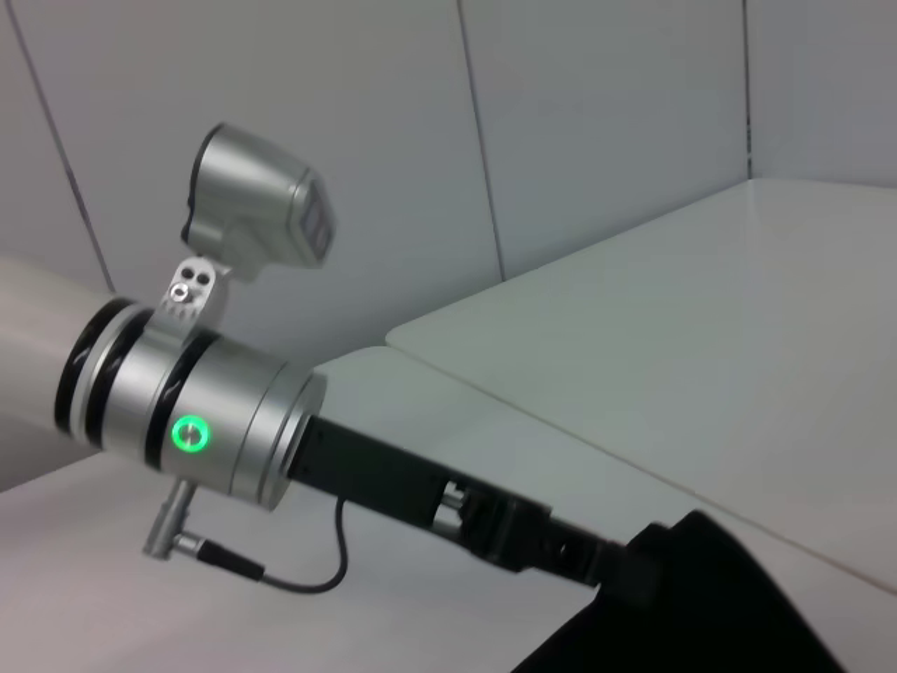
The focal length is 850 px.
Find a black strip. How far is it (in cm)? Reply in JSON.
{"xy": [114, 307], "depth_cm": 33.0}
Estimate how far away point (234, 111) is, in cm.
78.3
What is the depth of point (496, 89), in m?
0.901
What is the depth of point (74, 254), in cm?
75.6
